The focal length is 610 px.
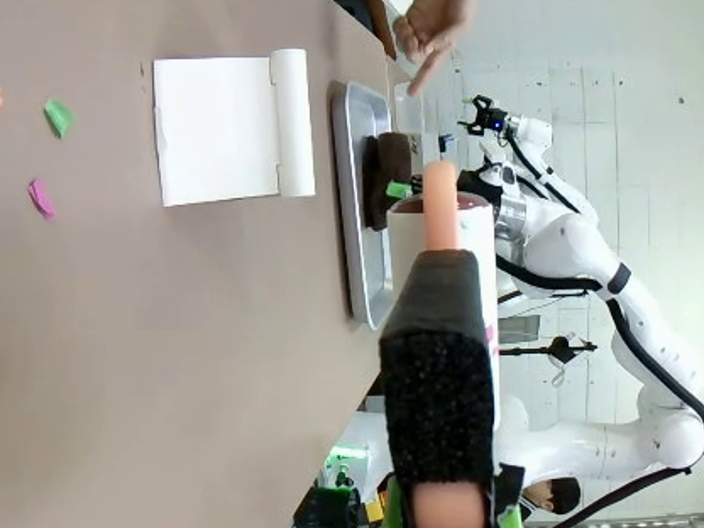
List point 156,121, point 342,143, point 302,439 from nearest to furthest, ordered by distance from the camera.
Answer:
point 156,121, point 302,439, point 342,143

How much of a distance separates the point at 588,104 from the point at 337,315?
3347 millimetres

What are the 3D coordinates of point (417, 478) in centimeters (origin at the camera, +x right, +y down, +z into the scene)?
(1.1, 3.6, 9.8)

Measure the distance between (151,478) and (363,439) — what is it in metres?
0.777

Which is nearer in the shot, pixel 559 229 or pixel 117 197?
pixel 117 197

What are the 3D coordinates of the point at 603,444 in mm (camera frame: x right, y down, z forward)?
(436, 311, 974)

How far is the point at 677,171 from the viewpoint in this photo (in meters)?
3.489

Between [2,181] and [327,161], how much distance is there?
55.0cm

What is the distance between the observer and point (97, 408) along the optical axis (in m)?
0.326

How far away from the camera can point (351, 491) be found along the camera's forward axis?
1.011 m

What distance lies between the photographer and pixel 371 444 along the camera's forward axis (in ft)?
3.622

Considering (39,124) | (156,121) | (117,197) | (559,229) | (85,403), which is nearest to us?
(39,124)

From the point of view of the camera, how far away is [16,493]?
254 millimetres

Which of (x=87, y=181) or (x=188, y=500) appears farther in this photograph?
(x=188, y=500)

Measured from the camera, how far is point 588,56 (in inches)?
139.70

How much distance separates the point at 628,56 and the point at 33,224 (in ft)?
12.879

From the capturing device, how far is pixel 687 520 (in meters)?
3.758

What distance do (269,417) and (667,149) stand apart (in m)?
3.682

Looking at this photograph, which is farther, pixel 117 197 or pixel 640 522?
pixel 640 522

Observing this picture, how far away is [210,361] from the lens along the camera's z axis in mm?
468

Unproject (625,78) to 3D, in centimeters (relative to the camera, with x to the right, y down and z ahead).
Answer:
(169.5, -120.1, 350.0)

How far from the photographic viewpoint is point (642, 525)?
3891 mm

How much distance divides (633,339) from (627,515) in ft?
12.603
